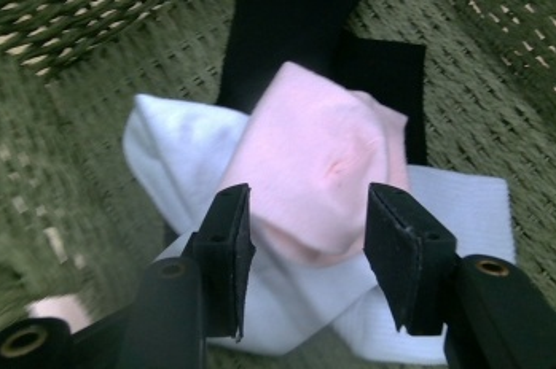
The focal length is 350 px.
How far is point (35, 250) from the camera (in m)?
0.12
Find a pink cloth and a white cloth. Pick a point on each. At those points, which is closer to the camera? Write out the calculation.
Pink cloth: pixel (322, 143), depth ≈ 14.5 cm
White cloth: pixel (184, 134), depth ≈ 17.8 cm
Depths: 14.5 < 17.8
Closer: pink cloth
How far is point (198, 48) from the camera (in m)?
0.22
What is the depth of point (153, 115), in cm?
17.5
